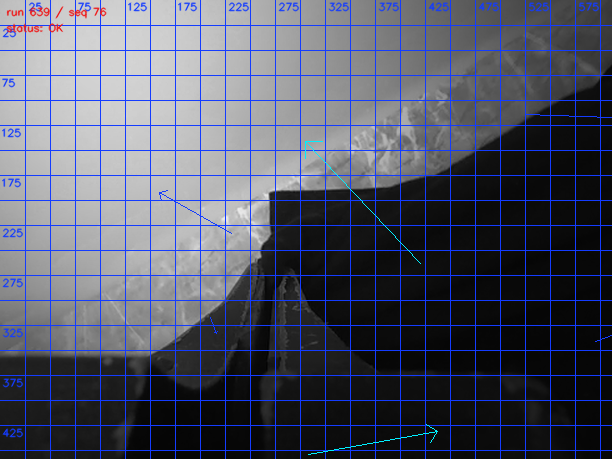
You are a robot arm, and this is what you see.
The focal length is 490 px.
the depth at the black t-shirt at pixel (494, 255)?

0.196 m

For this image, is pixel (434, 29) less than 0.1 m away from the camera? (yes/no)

no

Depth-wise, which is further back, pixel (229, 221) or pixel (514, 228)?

pixel (229, 221)

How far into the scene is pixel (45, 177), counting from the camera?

0.200 m

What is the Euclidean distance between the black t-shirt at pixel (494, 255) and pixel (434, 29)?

0.130 m

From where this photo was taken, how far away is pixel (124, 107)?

0.195 m

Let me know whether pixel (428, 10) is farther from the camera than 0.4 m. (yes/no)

no

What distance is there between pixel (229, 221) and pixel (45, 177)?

0.095 m

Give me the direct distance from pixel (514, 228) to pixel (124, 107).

0.165 m

